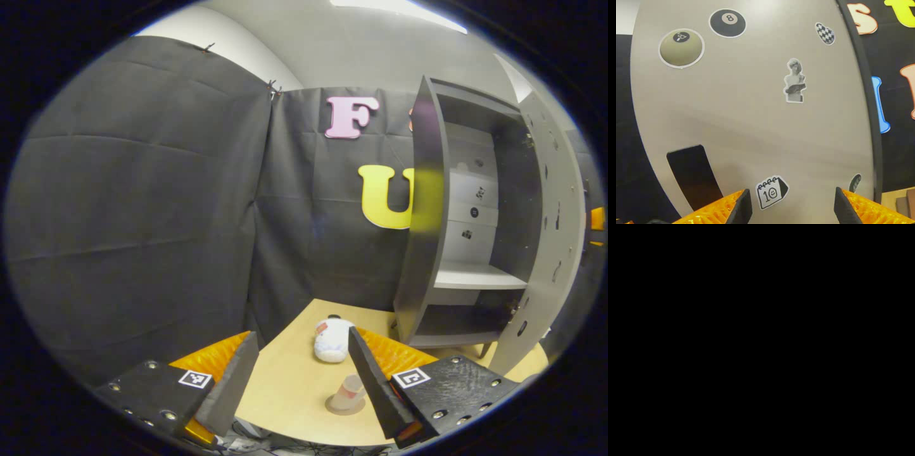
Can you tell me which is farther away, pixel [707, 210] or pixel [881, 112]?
pixel [881, 112]

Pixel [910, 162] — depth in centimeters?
62.5

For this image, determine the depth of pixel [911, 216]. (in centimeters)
34.1

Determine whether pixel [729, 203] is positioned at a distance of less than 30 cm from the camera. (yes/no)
Yes.

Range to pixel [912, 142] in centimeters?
62.1

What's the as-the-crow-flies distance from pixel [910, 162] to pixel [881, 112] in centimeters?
35.3

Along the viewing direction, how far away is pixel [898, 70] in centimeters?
64.3

